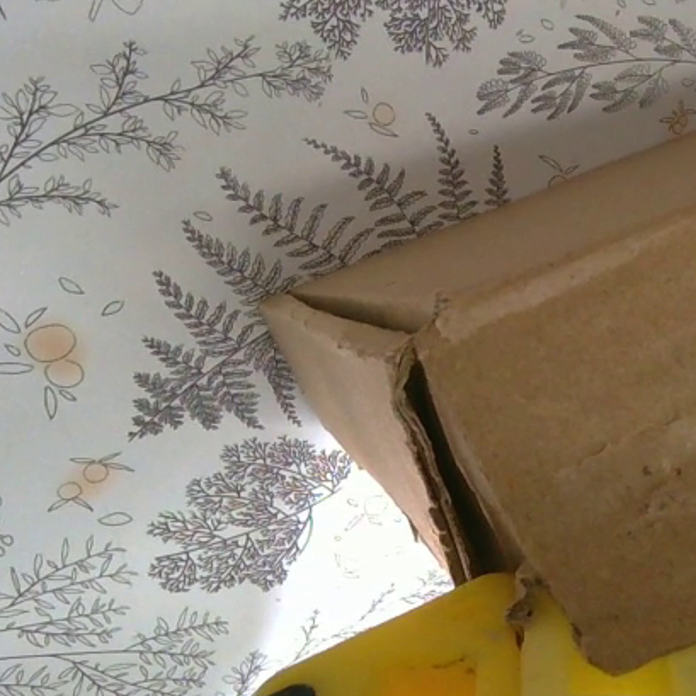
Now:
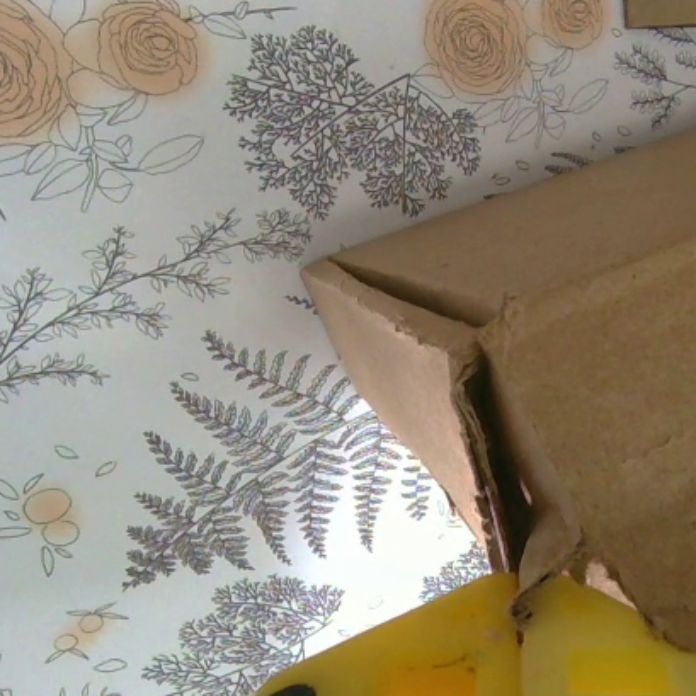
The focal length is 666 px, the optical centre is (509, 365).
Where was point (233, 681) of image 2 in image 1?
[240, 544]
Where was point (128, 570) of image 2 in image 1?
[134, 420]
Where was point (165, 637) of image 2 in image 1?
[172, 493]
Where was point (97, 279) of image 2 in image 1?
[106, 98]
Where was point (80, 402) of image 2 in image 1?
[86, 232]
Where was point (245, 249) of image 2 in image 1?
[264, 82]
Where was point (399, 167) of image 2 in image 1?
[424, 11]
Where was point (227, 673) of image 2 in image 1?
[234, 535]
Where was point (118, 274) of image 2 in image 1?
[128, 95]
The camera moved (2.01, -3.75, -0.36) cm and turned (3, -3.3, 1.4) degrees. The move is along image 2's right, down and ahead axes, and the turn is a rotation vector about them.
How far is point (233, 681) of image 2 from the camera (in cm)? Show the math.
Same point in image 1: (240, 544)
Lens distortion: small
Corrected for the turn = (240, 544) rotated by (-3, 3.3, -1.4) degrees = (285, 584)
Parallax in y = 584 - 681 = -97 px
Pixels from centre = 584 - 365 = 219 px
Depth = (focal length · move down - pixels from centre · move ahead) / parallax = (666 · (-3.75) - 219 · (-0.36)) / (-97) = (-2497.5 - (-78.84)) / (-97) = -2418.66 / (-97) = 24.9 cm
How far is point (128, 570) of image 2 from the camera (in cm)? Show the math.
Same point in image 1: (134, 420)
Lens distortion: small
Corrected for the turn = (134, 420) rotated by (-3, 3.3, -1.4) degrees = (183, 462)
Parallax in y = 462 - 570 = -108 px
Pixels from centre = 462 - 365 = 97 px
Depth = (focal length · move down - pixels from centre · move ahead) / parallax = (666 · (-3.75) - 97 · (-0.36)) / (-108) = (-2497.5 - (-34.92)) / (-108) = -2462.58 / (-108) = 22.8 cm
